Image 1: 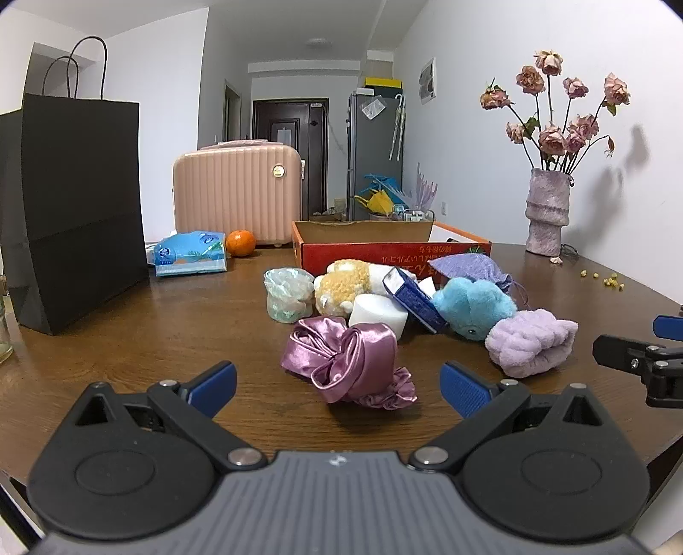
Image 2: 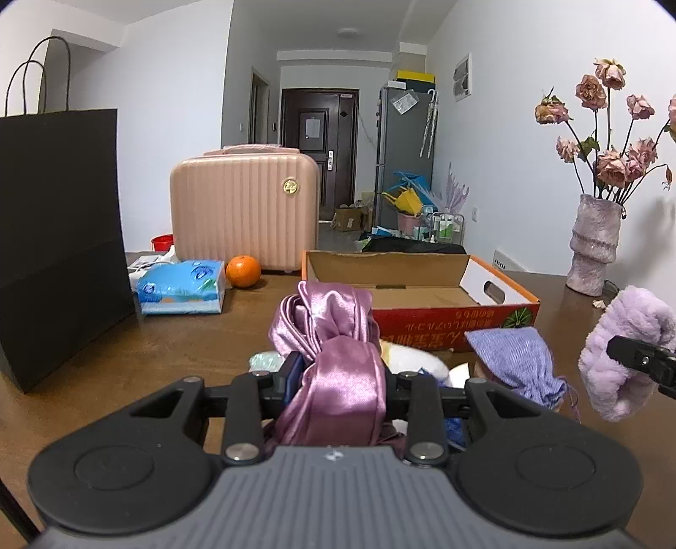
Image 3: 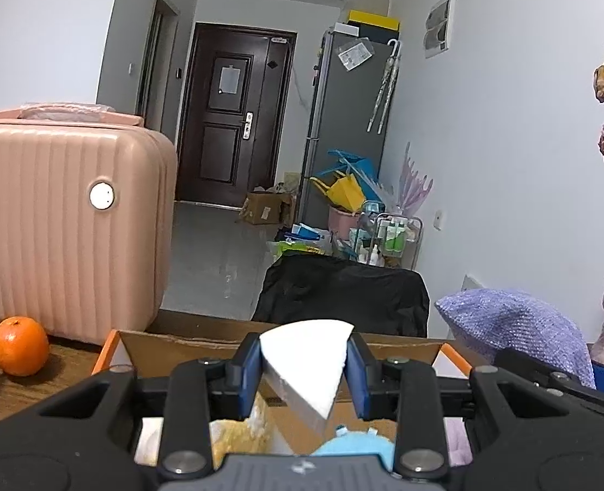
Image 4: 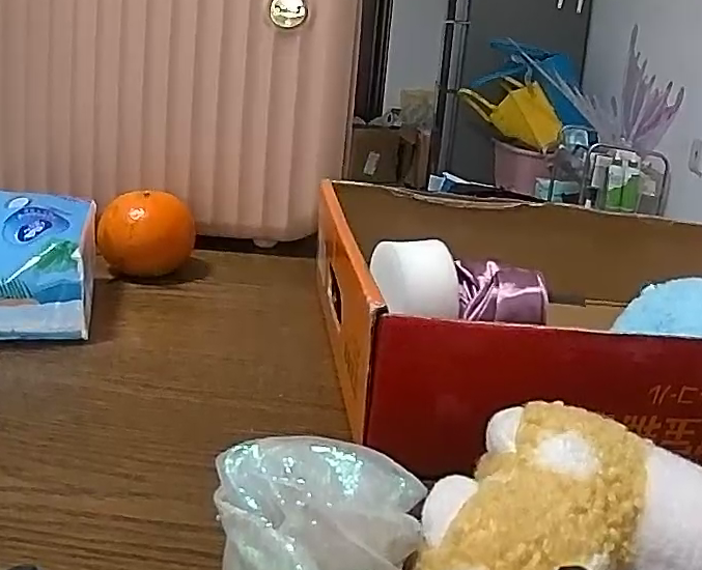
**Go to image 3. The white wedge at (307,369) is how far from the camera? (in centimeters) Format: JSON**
{"answer_cm": 12.8}

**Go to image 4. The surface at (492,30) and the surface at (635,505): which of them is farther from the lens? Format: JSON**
{"answer": "surface at (492,30)"}

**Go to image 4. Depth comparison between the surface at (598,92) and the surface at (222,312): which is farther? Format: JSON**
{"answer": "surface at (598,92)"}

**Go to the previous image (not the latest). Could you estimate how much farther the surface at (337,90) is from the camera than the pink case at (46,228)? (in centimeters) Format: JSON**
{"answer_cm": 243.0}

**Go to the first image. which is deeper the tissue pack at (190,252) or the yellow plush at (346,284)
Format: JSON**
{"answer": "tissue pack"}

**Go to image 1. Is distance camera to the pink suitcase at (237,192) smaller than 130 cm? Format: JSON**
{"answer": true}

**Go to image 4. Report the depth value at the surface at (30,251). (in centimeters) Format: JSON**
{"answer_cm": 37.6}

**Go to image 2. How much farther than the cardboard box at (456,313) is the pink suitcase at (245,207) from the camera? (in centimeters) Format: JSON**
{"answer_cm": 21.4}

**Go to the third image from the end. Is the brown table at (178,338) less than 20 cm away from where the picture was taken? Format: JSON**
{"answer": false}

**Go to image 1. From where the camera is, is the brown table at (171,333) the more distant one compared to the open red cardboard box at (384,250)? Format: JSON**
{"answer": false}

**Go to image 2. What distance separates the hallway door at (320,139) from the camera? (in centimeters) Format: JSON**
{"answer_cm": 450.2}

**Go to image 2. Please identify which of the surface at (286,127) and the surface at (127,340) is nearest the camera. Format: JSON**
{"answer": "surface at (127,340)"}

